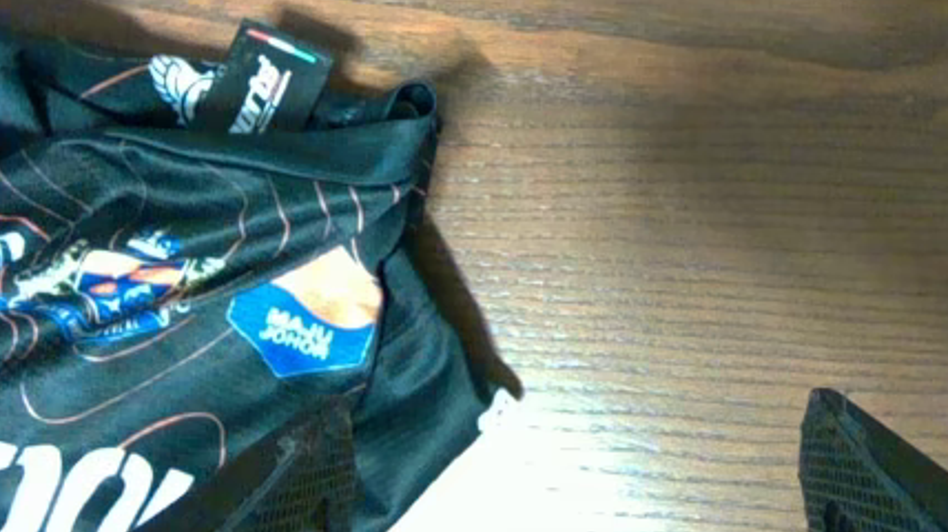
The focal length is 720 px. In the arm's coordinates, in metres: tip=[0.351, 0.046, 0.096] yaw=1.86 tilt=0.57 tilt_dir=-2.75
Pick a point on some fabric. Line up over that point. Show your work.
Fabric: pixel (147, 289)
Spot straight below the gripper: (596, 365)
Offset right in the picture ≈ -0.115 m
Offset up in the picture ≈ 0.020 m
Picture right, in the arm's axes = (cos(yaw), sin(yaw)) = (cos(1.86), sin(1.86)) = (-0.285, 0.958)
Picture up, in the arm's axes = (-sin(yaw), cos(yaw)) = (-0.958, -0.285)
Move = offset right · picture right + offset up · picture up = -0.115 · (-0.285, 0.958) + 0.020 · (-0.958, -0.285) = (0.014, -0.116) m
Target = tip + move = (0.351, 0.046) + (0.014, -0.116) = (0.365, -0.070) m
Distance to move = √(0.014² + (-0.116)²) = 0.117 m
Lined up already (within 0.02 m)? 0.117 ≥ 0.02, so no
